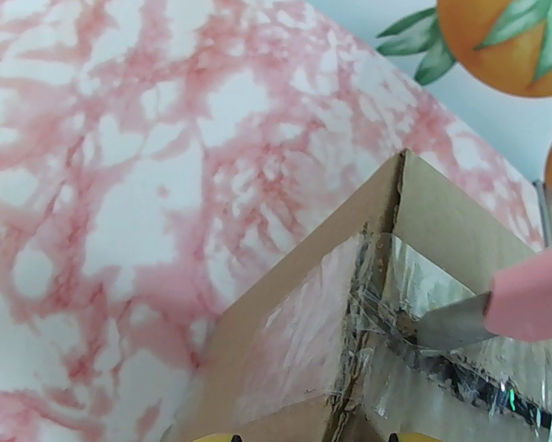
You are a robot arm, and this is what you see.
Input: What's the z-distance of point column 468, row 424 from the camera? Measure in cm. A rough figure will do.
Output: 10 centimeters
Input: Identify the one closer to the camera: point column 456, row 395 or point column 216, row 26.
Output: point column 456, row 395
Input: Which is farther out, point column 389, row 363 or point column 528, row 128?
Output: point column 528, row 128
